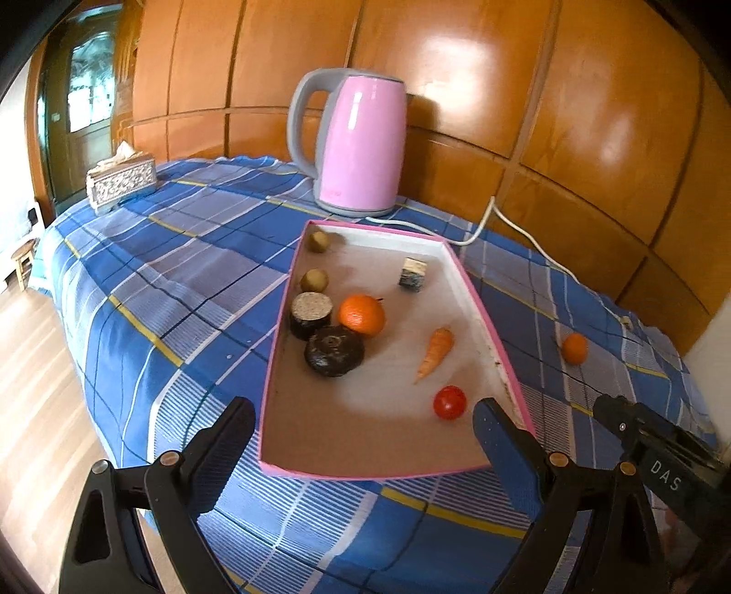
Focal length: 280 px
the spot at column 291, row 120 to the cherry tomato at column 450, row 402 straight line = 16 inches
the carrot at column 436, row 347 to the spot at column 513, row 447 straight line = 6 inches
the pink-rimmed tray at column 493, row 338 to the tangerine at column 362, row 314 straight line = 5 inches
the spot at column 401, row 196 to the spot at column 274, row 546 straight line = 24 inches
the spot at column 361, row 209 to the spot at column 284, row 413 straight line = 13 inches
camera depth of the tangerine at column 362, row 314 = 9 inches
